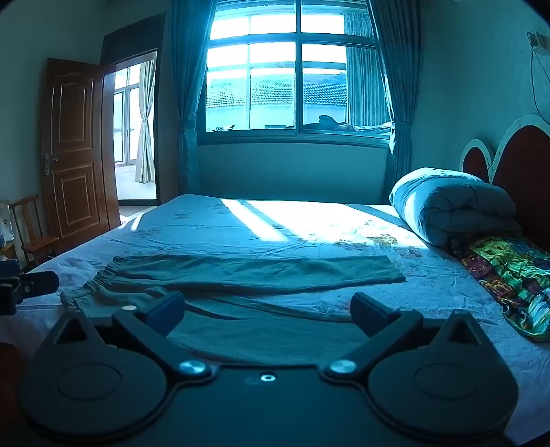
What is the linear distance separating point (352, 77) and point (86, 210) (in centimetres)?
305.2

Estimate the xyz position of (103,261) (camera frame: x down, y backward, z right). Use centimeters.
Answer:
(9.1, -74.4, -56.9)

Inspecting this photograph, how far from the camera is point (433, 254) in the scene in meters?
0.788

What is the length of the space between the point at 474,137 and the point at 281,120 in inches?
61.85

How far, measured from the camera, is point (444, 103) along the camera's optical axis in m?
1.447

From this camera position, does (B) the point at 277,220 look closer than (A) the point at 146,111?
Yes

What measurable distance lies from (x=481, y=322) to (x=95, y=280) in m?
1.008

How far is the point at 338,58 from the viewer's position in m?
2.157

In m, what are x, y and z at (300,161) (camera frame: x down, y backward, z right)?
(-0.573, -1.938, 0.245)

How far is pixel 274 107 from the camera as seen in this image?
6.745 ft

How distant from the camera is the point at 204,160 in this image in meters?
2.030

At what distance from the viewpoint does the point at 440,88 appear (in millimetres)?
1447

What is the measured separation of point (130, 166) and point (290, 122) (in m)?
3.096

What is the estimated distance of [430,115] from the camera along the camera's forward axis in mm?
1569

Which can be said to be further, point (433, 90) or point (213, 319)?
point (433, 90)

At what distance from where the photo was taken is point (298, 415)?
1.69 inches
